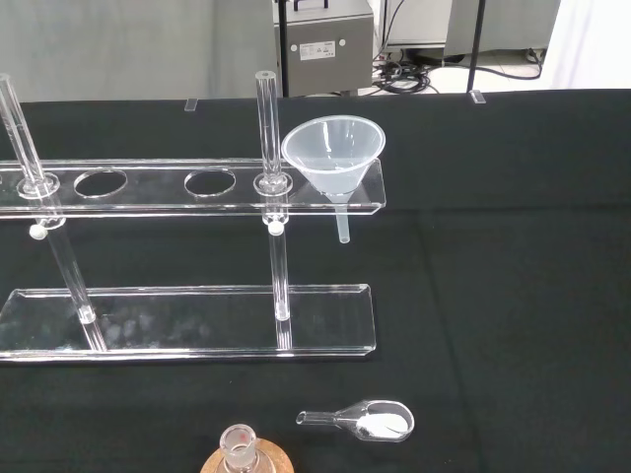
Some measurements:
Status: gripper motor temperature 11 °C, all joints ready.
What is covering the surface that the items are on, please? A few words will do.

A black cloth

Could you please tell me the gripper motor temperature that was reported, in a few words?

11 °C

Let me know the depth of the funnel seen at column 333, row 158. [metres] Answer in a sentence.

I'd say 0.553 meters.

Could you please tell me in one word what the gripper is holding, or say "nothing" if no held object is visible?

Nothing

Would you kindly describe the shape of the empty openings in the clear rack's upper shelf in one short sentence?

The empty openings are round.

